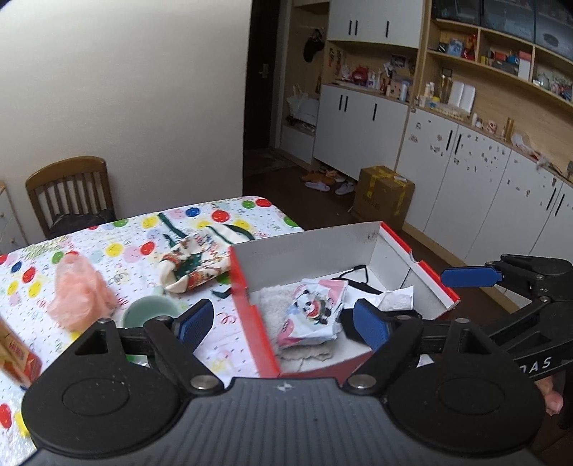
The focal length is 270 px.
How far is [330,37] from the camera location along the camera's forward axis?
1.885 m

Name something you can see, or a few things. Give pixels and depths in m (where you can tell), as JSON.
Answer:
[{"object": "red box", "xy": [251, 298]}, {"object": "panda-print cloth", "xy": [315, 312], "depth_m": 0.362}]

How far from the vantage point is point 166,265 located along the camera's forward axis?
405 millimetres

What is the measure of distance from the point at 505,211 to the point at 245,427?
180.5 cm

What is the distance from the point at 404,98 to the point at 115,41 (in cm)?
185.0

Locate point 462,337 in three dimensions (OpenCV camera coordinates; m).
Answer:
(0.064, 0.036, 0.076)

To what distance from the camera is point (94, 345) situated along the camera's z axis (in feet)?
0.233

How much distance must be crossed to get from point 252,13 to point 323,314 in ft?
9.891

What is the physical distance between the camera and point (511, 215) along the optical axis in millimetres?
1181

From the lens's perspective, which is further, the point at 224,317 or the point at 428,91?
the point at 428,91

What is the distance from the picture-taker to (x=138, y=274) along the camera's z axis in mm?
433

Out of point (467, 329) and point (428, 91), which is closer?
point (467, 329)

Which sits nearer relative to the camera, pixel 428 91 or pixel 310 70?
pixel 428 91

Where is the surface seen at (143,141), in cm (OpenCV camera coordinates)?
(-62.9, -43.6, 102.8)

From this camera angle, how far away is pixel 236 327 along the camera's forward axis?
1.231ft

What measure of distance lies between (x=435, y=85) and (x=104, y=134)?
2.111m

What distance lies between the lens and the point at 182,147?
1.156 meters

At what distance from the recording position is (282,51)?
241.6 centimetres
